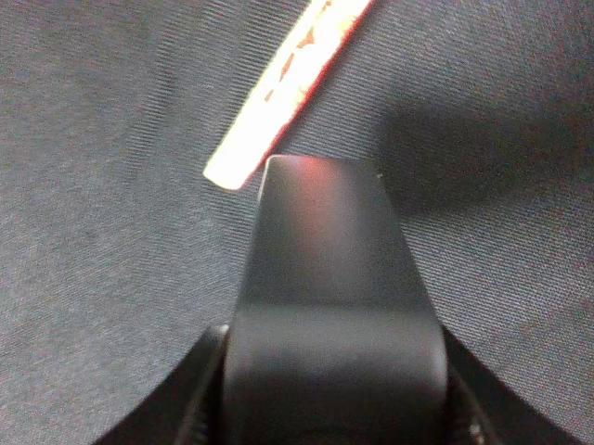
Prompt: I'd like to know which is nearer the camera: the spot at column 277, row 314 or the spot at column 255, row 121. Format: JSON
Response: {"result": "spot at column 277, row 314"}

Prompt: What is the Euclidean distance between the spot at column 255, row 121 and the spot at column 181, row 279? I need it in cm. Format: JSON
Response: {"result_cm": 10.0}

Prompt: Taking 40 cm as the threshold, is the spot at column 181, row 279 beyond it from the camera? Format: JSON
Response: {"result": false}

